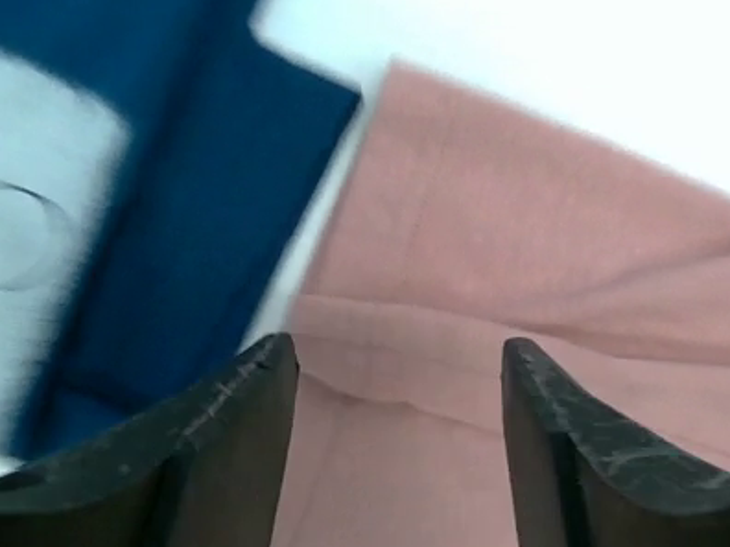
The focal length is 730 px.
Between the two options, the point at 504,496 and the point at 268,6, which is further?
the point at 268,6

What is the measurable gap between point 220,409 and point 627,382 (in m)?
0.17

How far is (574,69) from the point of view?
0.813ft

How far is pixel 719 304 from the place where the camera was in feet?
0.76

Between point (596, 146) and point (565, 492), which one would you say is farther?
point (596, 146)

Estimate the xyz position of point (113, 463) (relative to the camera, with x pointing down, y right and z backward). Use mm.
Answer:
(22, -29, -85)

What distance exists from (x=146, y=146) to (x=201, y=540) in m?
0.17

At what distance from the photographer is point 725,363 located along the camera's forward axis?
22.7 cm

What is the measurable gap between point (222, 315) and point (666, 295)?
0.481 ft

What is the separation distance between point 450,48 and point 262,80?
66mm

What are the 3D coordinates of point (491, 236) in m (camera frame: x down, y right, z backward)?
(-0.012, 0.043, -0.241)

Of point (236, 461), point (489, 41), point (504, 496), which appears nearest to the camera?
point (236, 461)

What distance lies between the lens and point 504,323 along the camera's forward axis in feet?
0.78

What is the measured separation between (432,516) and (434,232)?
0.09m

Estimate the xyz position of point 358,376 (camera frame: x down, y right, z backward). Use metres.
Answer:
(0.034, -0.002, -0.238)

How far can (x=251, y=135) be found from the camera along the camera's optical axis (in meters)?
0.25

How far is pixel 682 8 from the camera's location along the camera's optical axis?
0.25 m

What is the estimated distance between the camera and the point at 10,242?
0.744ft

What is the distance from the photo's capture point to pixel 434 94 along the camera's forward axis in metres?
0.25

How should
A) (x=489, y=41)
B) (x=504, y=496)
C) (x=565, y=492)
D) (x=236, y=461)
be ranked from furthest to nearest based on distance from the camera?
(x=489, y=41), (x=504, y=496), (x=236, y=461), (x=565, y=492)

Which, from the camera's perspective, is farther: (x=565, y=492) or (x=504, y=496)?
(x=504, y=496)

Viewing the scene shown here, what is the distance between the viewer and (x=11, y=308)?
0.724 feet

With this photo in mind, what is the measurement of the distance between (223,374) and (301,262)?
0.13m
